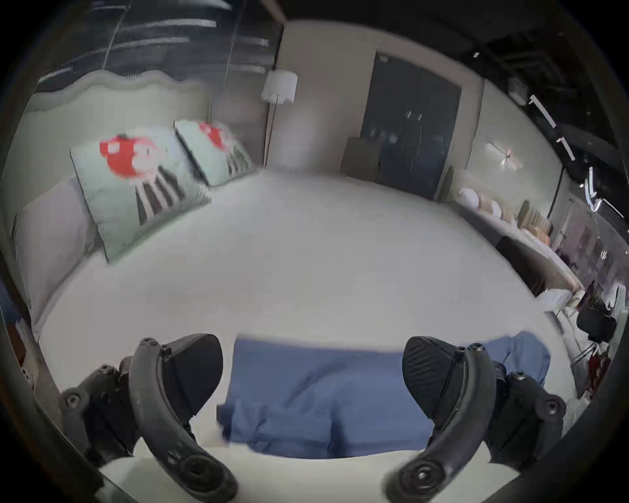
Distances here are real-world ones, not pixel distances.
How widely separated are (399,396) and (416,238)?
1.787 feet

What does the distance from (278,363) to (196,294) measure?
188 mm

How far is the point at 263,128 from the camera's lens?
2.122 meters

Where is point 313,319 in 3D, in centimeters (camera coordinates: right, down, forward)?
(-0.3, 10.9, 28.4)

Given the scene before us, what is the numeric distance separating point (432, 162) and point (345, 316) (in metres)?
3.111

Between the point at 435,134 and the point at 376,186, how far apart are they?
2.113 metres

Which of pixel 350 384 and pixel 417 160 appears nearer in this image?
pixel 350 384

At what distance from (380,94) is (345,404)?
307.9cm

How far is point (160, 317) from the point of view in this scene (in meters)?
0.222

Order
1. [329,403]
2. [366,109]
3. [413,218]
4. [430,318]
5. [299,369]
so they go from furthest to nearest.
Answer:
[366,109] > [413,218] > [430,318] > [299,369] > [329,403]

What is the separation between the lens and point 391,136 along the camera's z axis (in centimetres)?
223.2

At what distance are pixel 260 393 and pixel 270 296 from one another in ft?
0.537

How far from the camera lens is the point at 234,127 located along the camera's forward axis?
154.4 centimetres

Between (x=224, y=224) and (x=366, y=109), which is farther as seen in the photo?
(x=366, y=109)

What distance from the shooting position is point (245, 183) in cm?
82.2

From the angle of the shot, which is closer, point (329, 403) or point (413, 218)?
point (329, 403)

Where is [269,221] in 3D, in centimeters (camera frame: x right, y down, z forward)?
(-13.4, -8.7, 53.2)

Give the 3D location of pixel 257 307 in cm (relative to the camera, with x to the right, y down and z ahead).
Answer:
(-9.4, 9.3, 28.5)

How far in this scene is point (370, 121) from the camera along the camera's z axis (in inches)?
84.79

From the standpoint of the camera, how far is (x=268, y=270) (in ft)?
1.191

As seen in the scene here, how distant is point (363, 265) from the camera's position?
42.3cm

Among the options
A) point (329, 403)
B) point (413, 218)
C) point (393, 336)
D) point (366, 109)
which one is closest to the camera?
point (329, 403)

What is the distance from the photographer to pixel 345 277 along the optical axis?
0.378 m
